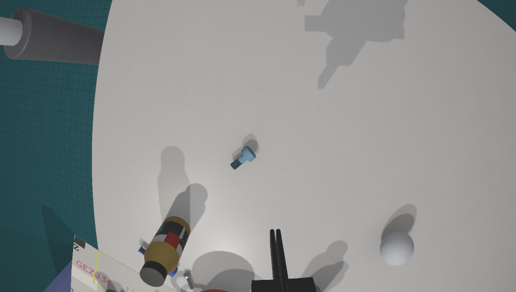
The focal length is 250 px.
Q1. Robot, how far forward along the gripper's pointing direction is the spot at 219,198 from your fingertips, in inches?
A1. 6.8 in

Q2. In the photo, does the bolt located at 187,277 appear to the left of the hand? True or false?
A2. True

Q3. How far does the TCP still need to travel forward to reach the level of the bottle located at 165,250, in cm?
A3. 9.1 cm

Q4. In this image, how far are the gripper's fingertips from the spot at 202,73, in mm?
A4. 221 mm

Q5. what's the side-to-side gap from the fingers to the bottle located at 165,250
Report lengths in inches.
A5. Left 4.7 in

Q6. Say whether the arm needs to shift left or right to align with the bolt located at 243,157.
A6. Left

